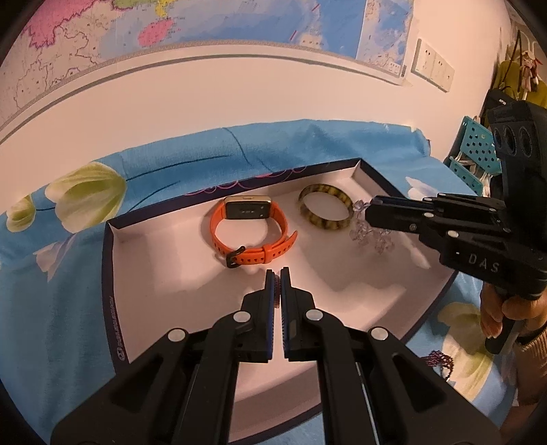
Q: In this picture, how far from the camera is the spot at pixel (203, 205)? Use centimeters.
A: 18.4
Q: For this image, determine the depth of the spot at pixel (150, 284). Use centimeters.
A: 14.0
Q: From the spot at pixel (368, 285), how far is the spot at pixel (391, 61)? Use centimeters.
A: 38.1
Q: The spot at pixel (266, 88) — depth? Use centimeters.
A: 22.9
